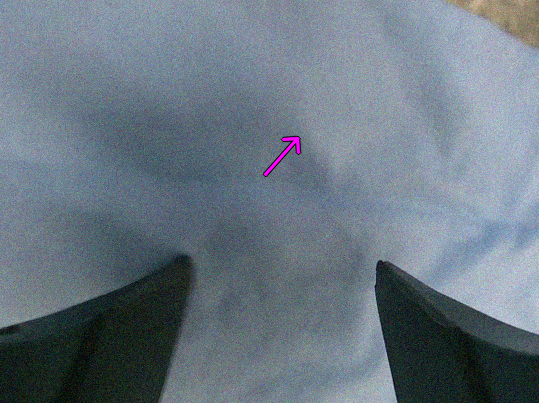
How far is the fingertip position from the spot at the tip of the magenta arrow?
~5.4cm
